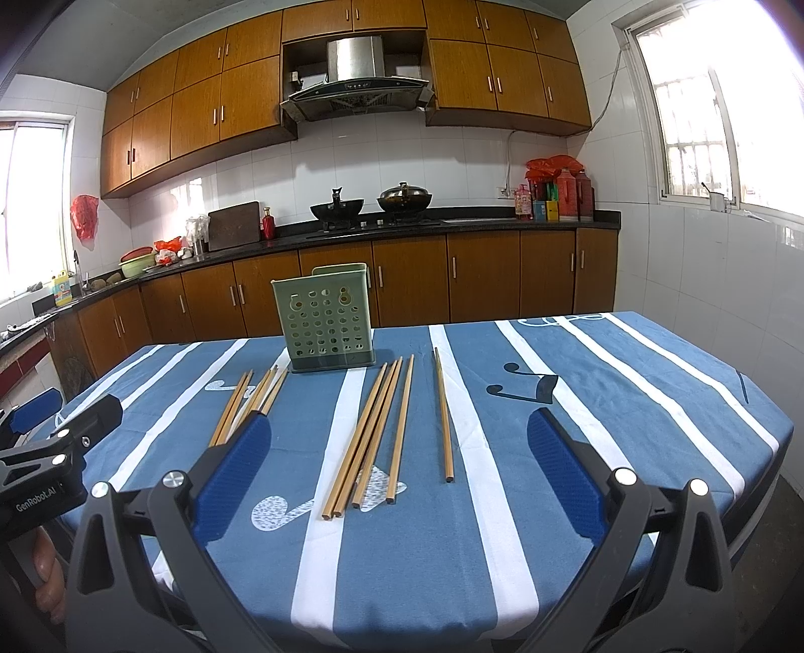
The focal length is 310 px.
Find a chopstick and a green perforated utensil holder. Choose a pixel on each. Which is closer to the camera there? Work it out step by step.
Chopstick: pixel (406, 393), depth ≈ 36.9 cm
Green perforated utensil holder: pixel (322, 309), depth ≈ 41.4 cm
Comparison: 36.9 < 41.4
Closer to the camera: chopstick
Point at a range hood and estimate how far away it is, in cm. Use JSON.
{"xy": [358, 87], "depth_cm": 130.3}
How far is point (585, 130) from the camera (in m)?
1.559
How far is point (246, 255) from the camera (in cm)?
144.5
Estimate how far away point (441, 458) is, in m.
0.266
